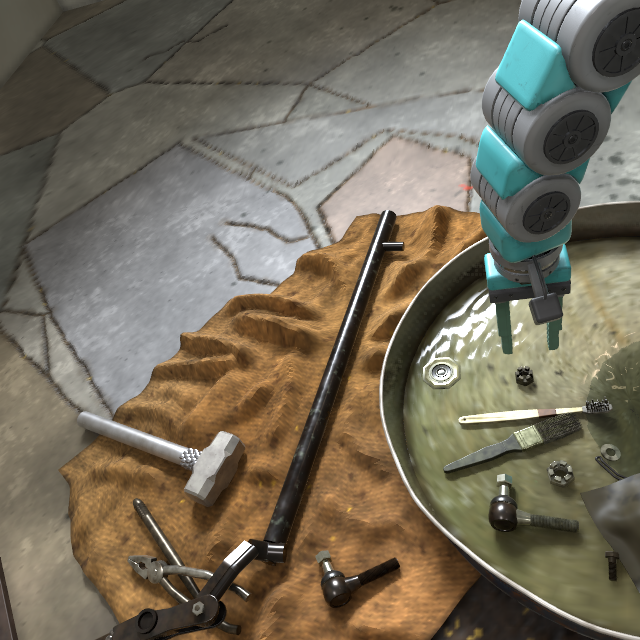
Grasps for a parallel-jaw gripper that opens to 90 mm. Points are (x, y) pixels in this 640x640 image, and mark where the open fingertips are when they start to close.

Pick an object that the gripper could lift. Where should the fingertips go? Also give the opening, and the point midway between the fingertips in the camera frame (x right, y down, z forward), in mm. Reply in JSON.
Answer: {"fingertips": [[507, 378], [542, 378]], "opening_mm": 44, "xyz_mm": [270, 77, 797]}

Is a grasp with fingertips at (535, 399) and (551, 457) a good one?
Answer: Yes

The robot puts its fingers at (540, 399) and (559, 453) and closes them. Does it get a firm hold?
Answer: Yes

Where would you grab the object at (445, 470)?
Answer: [[521, 462], [528, 401]]

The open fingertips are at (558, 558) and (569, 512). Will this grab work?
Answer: No

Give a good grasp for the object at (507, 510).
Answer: [[531, 506], [535, 538]]

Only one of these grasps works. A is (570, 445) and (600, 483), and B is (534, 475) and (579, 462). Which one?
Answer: B

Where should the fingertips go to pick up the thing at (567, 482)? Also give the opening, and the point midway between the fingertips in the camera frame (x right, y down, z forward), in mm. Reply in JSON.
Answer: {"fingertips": [[543, 448], [579, 504]], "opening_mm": 76, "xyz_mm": [280, 181, 703]}

